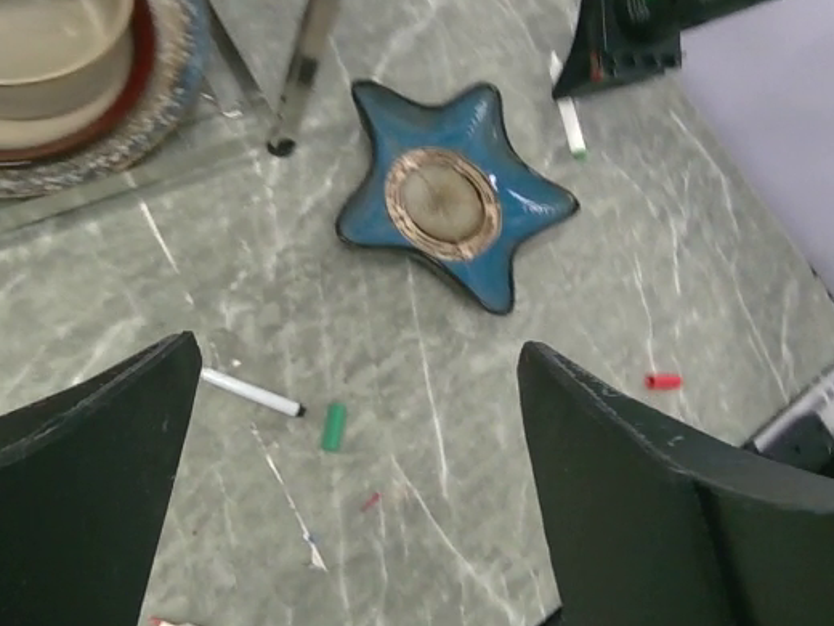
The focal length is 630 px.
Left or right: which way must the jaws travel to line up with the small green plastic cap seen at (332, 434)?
For the small green plastic cap seen at (332, 434), it's left.

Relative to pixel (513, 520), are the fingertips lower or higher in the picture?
The fingertips are higher in the picture.

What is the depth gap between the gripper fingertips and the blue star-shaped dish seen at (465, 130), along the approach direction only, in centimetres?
That'd be 37.5 centimetres.

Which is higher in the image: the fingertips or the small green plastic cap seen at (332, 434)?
The fingertips are higher in the image.

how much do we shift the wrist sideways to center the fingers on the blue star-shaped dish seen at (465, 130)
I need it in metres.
0.074 metres to the right, roughly.

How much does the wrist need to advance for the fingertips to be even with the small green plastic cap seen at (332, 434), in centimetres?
10.9 centimetres ahead.

